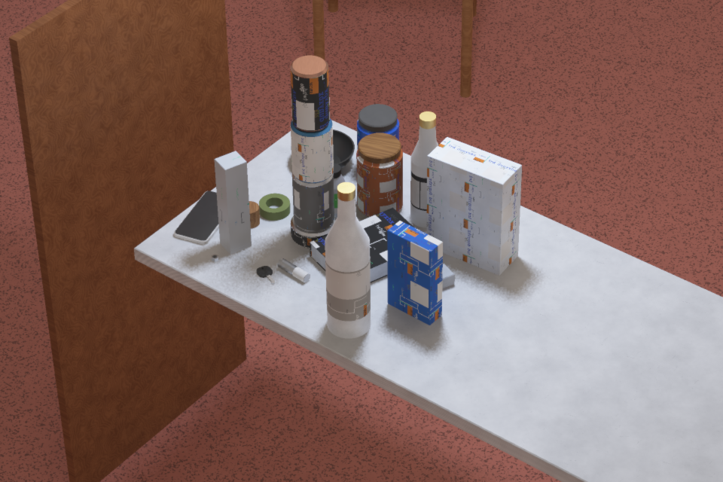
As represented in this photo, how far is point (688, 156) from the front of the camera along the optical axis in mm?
5487

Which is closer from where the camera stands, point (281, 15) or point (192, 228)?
point (192, 228)

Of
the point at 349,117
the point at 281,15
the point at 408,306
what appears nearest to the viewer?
the point at 408,306

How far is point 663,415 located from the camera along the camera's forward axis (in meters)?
3.63

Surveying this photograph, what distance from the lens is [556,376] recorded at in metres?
3.70

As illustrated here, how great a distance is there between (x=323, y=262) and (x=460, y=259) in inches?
9.75

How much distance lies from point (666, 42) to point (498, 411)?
245.8 cm

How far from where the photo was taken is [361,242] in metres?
3.67

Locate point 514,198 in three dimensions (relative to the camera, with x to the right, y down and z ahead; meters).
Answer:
(0.268, -0.075, 3.842)

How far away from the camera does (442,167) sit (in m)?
3.84

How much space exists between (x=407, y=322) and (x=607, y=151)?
1815mm

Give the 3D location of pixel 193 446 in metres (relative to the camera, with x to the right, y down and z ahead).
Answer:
(-0.361, 0.443, 4.707)

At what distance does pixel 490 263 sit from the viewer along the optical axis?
390.4 centimetres

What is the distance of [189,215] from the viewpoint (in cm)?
404.0

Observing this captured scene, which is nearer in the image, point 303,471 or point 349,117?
point 303,471

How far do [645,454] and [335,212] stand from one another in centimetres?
80.1

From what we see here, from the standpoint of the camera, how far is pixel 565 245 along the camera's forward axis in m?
3.97

